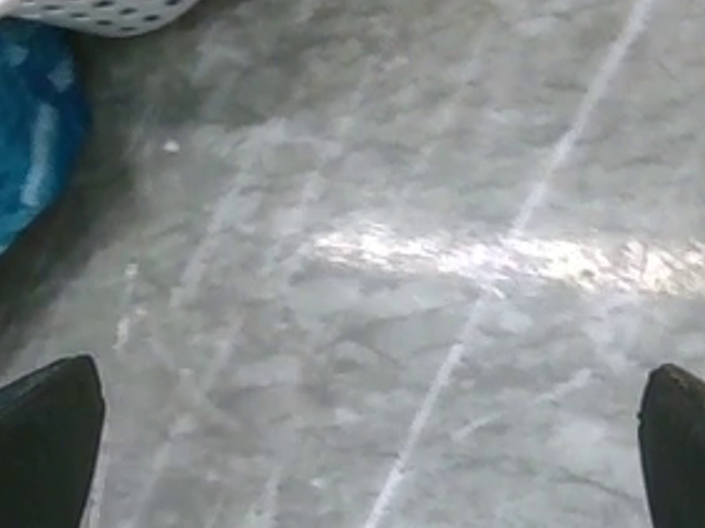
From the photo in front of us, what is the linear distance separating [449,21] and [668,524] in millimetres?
215

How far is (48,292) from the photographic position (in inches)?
15.26

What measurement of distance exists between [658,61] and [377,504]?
0.156 m

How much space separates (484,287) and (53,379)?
178 mm

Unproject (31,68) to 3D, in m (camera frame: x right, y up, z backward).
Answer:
(-0.113, 0.069, -0.349)

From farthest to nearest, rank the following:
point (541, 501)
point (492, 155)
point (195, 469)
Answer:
1. point (195, 469)
2. point (492, 155)
3. point (541, 501)

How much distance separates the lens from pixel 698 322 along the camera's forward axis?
0.259 metres

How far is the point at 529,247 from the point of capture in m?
0.287

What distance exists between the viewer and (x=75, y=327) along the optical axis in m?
0.378

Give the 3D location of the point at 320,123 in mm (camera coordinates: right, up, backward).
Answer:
(-11, 48, -333)

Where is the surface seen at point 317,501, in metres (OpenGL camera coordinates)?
(-0.011, -0.076, -0.312)

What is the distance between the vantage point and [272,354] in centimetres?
32.9

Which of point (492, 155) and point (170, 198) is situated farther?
point (170, 198)

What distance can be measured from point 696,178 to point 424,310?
90 millimetres

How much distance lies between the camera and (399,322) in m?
0.306

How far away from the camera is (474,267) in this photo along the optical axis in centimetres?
29.6

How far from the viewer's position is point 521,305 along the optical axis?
11.26 inches

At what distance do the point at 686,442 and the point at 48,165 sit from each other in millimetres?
274

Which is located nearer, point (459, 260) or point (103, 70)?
point (459, 260)

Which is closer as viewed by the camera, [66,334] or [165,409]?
[165,409]

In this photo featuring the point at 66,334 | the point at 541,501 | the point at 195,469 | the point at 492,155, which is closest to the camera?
the point at 541,501

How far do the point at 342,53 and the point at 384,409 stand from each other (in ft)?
0.395

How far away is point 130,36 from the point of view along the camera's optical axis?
15.15 inches
